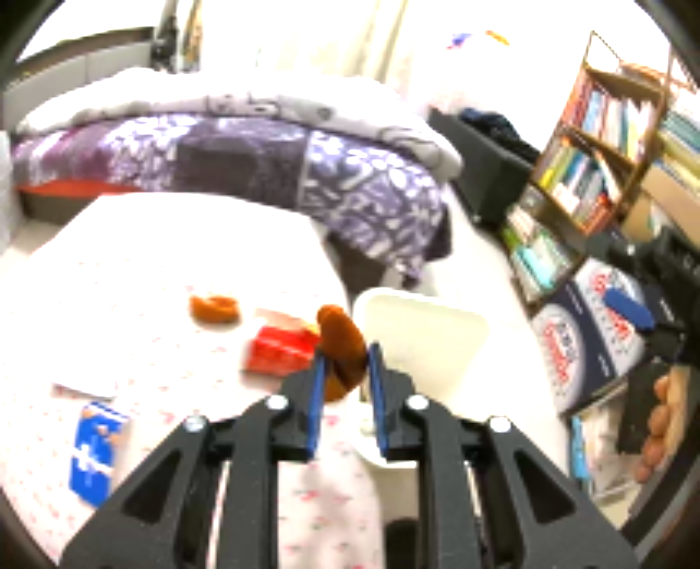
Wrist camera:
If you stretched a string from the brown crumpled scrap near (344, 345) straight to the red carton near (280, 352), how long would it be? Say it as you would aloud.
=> five inches
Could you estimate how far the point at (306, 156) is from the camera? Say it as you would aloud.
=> seventeen inches
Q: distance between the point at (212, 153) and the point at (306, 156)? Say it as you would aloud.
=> seven inches
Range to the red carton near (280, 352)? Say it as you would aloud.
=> nine inches
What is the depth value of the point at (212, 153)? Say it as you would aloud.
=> sixteen inches
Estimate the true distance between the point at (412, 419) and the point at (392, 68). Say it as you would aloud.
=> ninety-eight inches
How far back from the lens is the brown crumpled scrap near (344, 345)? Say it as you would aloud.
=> four inches
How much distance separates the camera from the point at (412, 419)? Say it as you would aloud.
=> three inches
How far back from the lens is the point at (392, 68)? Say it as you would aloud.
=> sixty-six inches
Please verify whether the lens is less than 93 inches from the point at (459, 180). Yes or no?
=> yes
